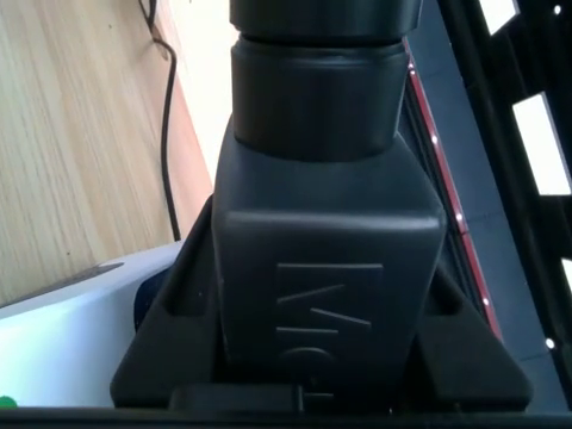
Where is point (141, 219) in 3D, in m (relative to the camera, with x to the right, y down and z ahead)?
(-0.087, 0.003, 0.228)

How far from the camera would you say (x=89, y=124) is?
20.3 cm

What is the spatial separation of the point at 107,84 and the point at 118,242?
116mm

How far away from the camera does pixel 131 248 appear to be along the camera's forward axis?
205 mm

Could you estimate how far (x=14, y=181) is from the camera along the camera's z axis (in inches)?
5.34

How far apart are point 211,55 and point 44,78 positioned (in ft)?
1.002

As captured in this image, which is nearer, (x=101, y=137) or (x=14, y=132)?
(x=14, y=132)

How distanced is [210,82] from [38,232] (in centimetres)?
35.4

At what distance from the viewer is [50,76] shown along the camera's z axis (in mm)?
181

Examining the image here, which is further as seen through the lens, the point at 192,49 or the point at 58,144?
the point at 192,49

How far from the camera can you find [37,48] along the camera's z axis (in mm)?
178

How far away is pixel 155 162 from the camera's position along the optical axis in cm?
28.3

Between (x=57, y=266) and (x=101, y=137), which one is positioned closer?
(x=57, y=266)

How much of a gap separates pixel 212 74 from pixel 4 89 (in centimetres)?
33.0

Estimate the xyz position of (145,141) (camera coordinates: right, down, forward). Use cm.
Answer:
(-10.3, -5.3, 27.9)

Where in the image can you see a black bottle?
(319,238)

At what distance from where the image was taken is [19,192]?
0.136 m

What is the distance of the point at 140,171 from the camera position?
250mm
